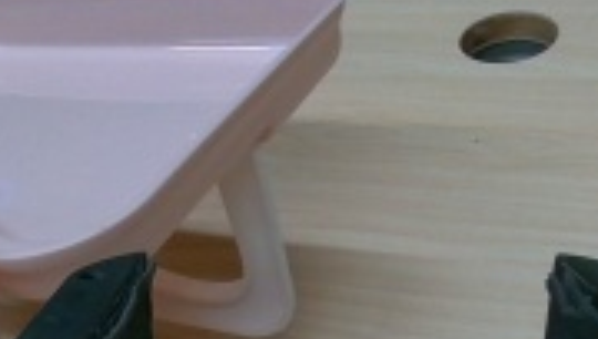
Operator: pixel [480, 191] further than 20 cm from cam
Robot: Yes
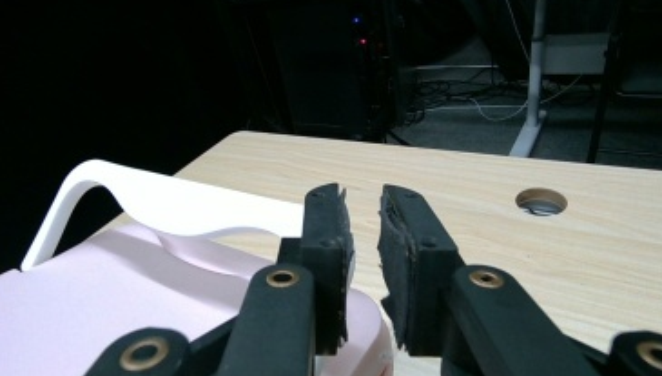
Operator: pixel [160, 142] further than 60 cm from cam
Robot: Yes
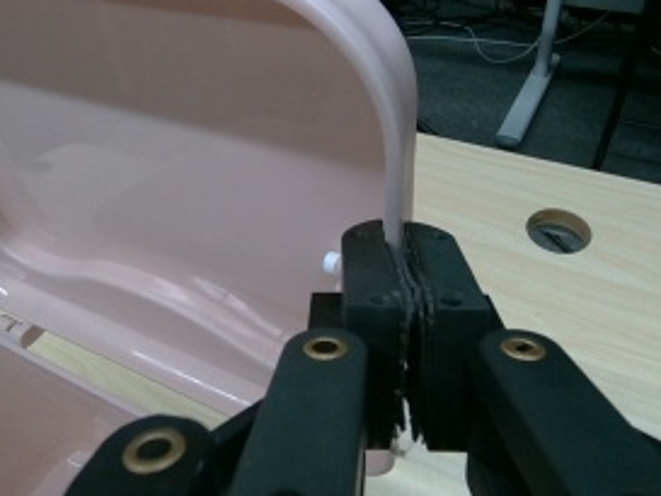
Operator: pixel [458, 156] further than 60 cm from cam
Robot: No
